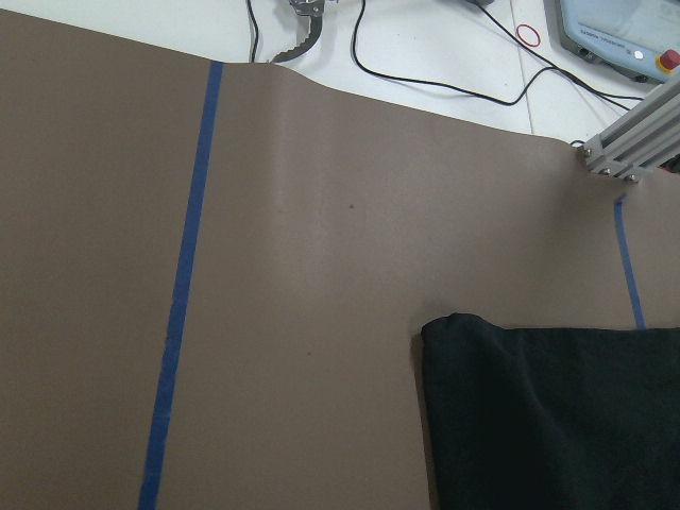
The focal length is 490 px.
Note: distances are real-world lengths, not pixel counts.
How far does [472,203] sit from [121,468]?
33.4cm

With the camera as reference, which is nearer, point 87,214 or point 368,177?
point 87,214

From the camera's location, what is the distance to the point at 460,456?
0.343 m

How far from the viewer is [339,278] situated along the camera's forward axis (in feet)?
1.218

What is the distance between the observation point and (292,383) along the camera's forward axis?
0.332 meters

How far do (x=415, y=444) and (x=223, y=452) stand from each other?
0.428 feet

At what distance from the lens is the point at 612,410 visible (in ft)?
1.284

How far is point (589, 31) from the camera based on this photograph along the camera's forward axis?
73.7 centimetres

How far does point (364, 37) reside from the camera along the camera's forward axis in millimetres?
628

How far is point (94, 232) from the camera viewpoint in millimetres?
329

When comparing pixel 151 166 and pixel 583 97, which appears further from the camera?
pixel 583 97

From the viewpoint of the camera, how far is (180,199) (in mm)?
356

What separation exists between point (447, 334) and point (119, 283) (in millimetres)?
231

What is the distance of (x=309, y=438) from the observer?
0.322 m

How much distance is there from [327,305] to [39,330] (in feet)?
0.602

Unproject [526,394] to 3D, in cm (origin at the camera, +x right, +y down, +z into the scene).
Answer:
(13.4, 9.9, 35.6)

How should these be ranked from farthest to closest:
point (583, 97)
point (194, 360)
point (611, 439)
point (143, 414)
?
point (583, 97) → point (611, 439) → point (194, 360) → point (143, 414)

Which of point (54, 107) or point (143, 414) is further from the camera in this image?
point (54, 107)

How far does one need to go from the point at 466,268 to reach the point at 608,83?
20.91 inches

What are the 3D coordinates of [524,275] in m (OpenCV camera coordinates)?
(0.158, 0.015, 0.426)

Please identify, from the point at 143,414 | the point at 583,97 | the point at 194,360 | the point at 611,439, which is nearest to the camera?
the point at 143,414

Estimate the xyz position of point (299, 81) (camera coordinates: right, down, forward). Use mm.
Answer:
(-36, -153, 428)

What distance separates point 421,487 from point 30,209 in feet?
1.042
